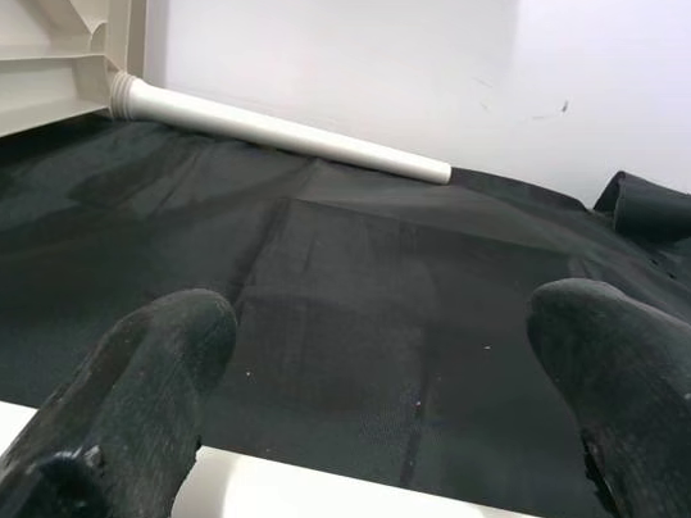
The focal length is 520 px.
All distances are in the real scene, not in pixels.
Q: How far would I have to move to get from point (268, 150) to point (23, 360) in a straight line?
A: 0.423 m.
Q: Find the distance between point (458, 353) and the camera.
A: 0.226 m.
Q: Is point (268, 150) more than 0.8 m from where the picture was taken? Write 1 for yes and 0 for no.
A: 0
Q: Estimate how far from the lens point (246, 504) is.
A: 0.112 m.
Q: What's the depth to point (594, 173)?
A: 0.659 m.
